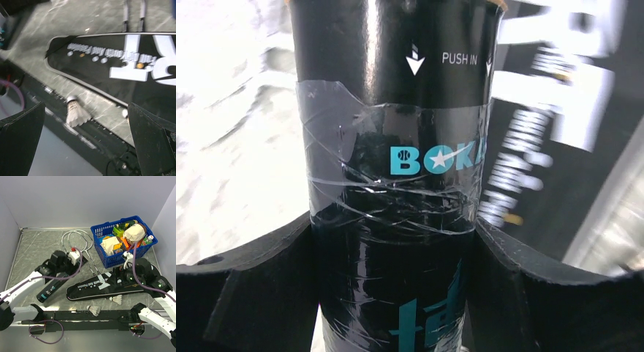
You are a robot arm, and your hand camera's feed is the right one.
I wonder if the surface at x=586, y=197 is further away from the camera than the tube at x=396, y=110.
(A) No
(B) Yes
(B)

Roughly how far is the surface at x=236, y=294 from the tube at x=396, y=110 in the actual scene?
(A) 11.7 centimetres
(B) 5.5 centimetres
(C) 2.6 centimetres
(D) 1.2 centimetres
(B)

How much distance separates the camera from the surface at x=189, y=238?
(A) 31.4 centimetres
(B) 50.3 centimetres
(A)

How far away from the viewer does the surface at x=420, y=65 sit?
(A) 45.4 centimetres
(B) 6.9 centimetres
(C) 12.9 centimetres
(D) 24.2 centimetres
(B)

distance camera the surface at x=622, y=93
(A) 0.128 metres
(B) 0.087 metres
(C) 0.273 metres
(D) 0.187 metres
(C)

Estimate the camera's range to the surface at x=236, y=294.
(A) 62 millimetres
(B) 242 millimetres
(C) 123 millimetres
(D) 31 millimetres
(A)

